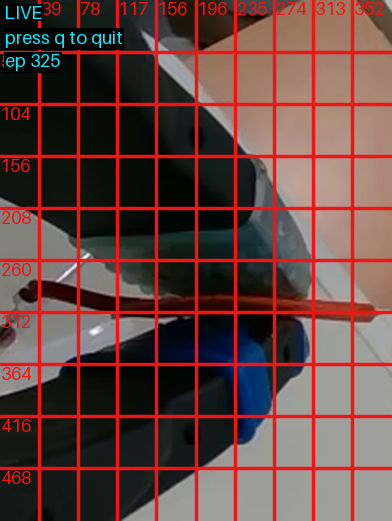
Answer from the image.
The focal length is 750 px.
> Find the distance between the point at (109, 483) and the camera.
73 mm
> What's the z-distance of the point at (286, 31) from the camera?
758 mm
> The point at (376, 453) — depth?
330 mm
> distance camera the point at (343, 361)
342 mm
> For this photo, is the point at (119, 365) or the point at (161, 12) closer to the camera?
the point at (119, 365)
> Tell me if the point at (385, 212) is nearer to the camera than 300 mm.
nope
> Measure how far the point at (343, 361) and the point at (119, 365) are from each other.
250 mm
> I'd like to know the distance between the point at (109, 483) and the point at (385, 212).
679 mm
